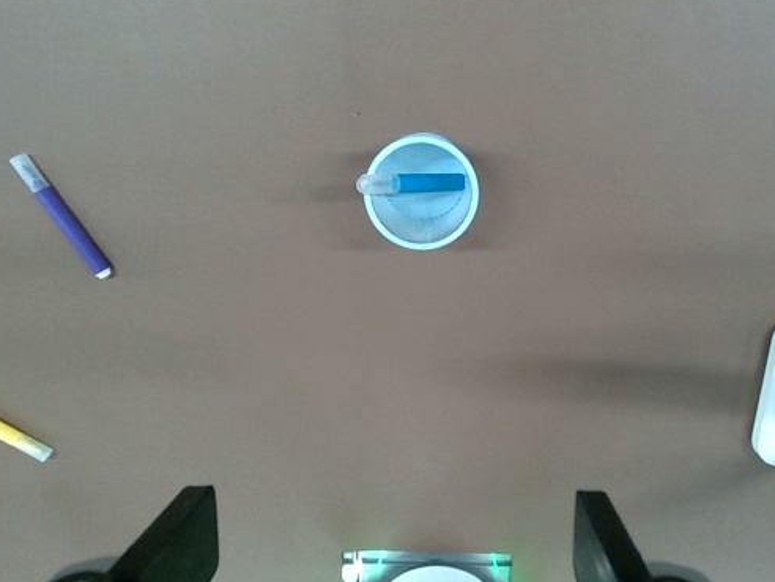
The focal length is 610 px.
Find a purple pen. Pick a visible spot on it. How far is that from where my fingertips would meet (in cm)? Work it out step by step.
Where the fingertips would meet: at (401, 505), depth ≈ 16.4 cm
Purple pen: at (48, 194), depth ≈ 56.8 cm
Ahead = object depth − fingertip depth = 56.8 − 16.4 = 40.4 cm
Right of the fingertips ≈ -35.9 cm
Down from the fingertips ≈ -14.3 cm
Total distance = √(ahead² + right² + down²) = √(40.4² + (-35.9)² + (-14.3)²) = 55.9 cm
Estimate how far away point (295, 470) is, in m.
0.668
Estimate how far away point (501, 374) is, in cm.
63.1
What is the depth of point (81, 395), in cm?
64.2
